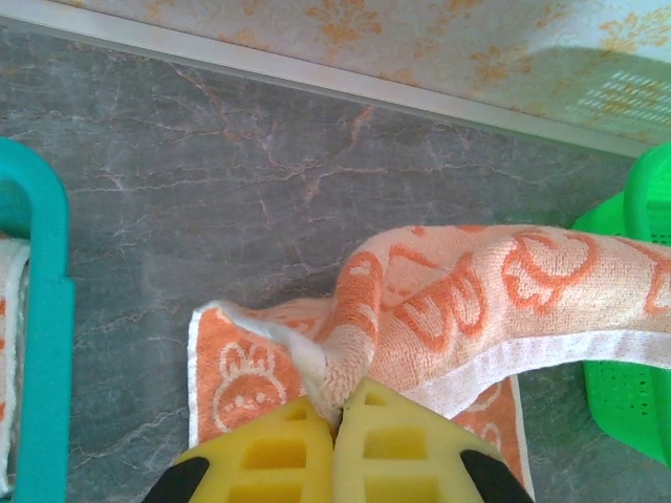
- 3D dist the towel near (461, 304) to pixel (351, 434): 8.2 centimeters
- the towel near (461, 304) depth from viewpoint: 13.9 centimeters
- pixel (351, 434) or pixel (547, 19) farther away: pixel (547, 19)
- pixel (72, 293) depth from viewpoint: 17.5 centimeters
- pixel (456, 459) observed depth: 6.2 centimeters
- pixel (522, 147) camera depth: 38.9 centimeters
